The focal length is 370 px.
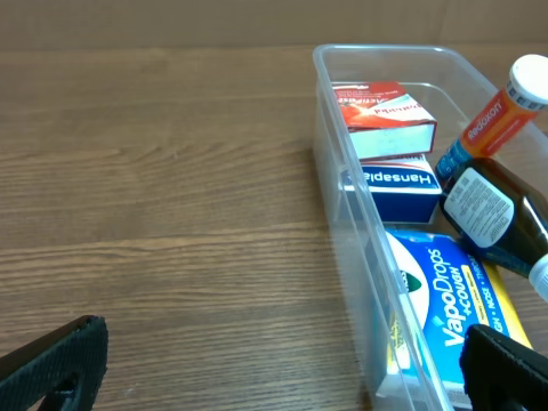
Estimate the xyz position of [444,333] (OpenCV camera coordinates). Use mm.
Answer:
(91, 68, 194)

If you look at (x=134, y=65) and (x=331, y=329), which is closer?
(x=331, y=329)

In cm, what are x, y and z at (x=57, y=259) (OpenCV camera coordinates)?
(-15.7, 3.9, 27.2)

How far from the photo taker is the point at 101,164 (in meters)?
0.35

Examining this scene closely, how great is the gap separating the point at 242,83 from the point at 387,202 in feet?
0.92

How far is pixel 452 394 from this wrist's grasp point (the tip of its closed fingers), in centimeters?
13.6

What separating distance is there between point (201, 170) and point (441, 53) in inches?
9.46

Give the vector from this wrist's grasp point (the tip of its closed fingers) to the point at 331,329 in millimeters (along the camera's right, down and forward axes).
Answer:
(36, 46, 144)

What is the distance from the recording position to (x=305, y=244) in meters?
0.29

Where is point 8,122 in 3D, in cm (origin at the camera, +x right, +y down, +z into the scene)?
(-28.1, -8.8, 39.7)

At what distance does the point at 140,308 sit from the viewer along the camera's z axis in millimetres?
246

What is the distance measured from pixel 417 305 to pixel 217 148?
0.804 ft

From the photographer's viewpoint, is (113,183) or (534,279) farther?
(113,183)

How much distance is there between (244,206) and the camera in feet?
1.04

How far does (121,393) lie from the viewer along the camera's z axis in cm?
20.9

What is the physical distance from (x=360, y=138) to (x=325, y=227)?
0.08 metres

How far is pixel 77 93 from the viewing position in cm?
44.4

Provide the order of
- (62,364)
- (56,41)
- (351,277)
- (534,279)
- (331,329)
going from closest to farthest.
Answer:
(62,364)
(534,279)
(331,329)
(351,277)
(56,41)

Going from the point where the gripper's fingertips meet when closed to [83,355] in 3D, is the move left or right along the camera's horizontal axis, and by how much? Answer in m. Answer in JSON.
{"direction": "left", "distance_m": 0.046}

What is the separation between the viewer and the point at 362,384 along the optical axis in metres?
0.21

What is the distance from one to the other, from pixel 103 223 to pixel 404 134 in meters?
0.25

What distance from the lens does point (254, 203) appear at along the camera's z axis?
32.0 centimetres

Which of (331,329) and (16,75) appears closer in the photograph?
(331,329)

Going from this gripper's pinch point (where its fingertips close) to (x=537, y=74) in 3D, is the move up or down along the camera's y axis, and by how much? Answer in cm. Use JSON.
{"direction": "up", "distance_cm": 11.0}

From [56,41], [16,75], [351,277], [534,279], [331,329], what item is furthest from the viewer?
[56,41]

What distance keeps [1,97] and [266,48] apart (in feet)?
1.14

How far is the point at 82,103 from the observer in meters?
0.43
